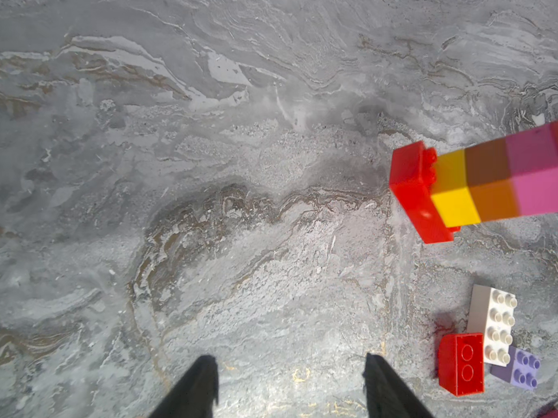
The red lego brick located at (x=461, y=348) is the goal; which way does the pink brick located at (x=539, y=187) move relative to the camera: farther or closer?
farther
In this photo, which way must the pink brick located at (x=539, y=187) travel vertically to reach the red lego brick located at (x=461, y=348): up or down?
down
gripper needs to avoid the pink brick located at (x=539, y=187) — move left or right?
left
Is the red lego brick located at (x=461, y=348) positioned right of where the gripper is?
Yes.
